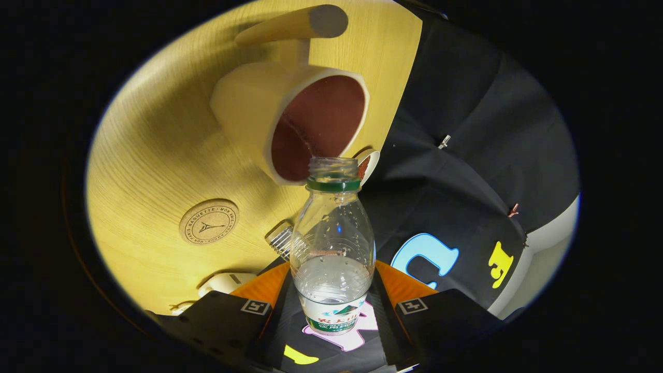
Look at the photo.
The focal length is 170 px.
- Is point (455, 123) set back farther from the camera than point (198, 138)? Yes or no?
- Yes
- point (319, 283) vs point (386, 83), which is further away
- Point (386, 83)
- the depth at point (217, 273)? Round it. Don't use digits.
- Twenty-five centimetres
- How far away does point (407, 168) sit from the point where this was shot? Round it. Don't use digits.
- Seventy-nine centimetres
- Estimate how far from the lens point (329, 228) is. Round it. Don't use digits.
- Ten centimetres
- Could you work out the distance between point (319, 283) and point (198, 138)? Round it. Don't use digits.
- Seventeen centimetres
